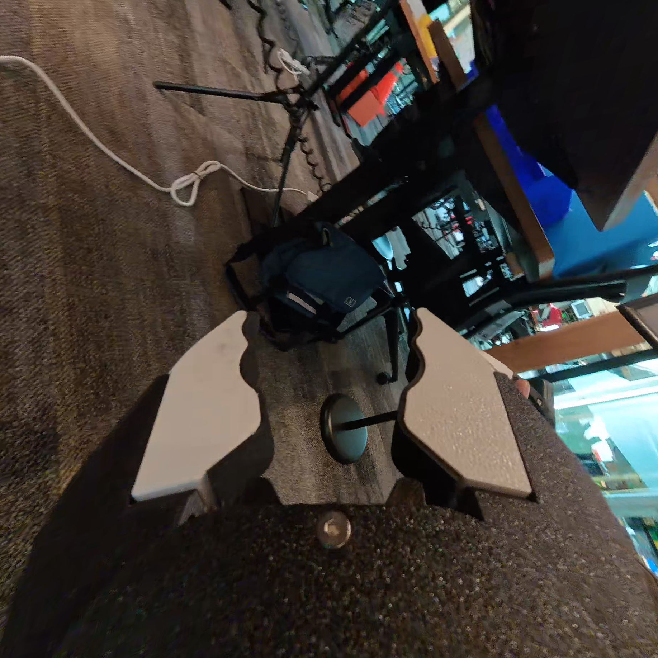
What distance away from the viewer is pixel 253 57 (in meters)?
1.597

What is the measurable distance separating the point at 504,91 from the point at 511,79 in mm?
49

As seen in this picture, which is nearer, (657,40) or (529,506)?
(529,506)

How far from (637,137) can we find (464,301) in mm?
729

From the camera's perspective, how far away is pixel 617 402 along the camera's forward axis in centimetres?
424.2

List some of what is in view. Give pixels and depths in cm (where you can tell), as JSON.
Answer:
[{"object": "dark blue backpack", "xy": [326, 275], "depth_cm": 100.2}, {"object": "black tripod", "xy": [285, 100], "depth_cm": 92.7}, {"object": "white cable", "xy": [84, 126]}]

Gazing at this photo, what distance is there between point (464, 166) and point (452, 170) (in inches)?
1.72

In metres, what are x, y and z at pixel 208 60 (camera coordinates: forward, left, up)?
(1.256, 0.507, 1.142)

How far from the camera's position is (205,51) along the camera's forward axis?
1258 mm

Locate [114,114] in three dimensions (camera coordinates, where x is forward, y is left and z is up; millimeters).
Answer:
(800, 575, 578)

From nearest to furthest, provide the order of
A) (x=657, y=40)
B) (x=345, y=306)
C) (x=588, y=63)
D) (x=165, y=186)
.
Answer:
(x=657, y=40) < (x=588, y=63) < (x=165, y=186) < (x=345, y=306)

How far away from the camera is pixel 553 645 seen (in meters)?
0.037

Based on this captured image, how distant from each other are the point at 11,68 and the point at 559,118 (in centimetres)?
107.9

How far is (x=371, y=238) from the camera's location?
1.029 metres

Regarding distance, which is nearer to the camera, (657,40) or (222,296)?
(657,40)

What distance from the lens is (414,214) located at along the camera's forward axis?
39.75 inches

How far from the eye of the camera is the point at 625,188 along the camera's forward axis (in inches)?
15.20

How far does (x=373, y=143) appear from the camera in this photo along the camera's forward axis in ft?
5.340
